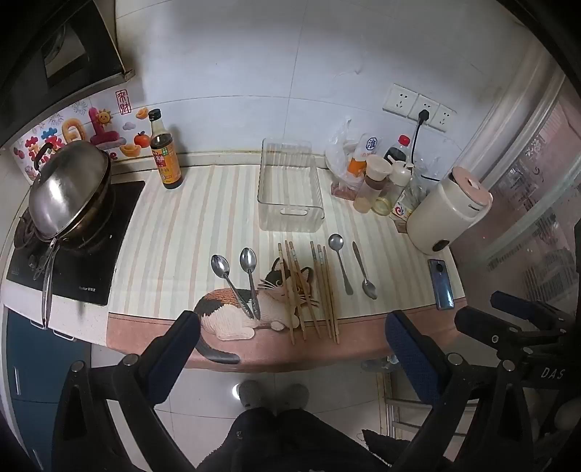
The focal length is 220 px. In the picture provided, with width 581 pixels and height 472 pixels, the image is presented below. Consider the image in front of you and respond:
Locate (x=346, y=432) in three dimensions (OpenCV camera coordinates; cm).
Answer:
(32.0, 107.7, 92.3)

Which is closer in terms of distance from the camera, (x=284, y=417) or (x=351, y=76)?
(x=351, y=76)

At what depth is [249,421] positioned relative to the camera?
0.57 metres

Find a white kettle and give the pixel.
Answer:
(447, 211)

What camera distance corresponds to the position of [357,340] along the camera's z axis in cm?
44.4

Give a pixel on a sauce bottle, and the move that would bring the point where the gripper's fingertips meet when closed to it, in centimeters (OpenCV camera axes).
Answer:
[165,153], offset (-32.5, -27.6, 34.1)

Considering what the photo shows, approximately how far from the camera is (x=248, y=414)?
680mm

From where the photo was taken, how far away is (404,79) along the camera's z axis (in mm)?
416

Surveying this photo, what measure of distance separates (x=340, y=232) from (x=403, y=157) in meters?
0.29

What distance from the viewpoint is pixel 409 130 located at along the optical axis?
0.57 meters

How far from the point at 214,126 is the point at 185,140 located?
4.28 inches

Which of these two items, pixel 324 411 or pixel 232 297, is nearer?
pixel 232 297

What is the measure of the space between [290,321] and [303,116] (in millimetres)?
528

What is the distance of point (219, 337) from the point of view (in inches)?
16.11

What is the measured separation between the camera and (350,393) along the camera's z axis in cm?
105.6

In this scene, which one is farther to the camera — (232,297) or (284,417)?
(284,417)

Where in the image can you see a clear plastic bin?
(291, 189)

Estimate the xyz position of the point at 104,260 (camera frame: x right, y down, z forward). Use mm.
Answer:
(-495, 38, 431)

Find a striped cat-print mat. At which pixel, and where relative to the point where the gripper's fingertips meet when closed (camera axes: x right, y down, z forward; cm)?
(174,254), offset (-28.0, -1.5, 35.1)

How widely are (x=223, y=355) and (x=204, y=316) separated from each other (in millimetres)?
90

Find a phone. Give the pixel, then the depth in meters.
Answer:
(441, 280), 0.544 meters

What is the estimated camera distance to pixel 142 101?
0.41 m
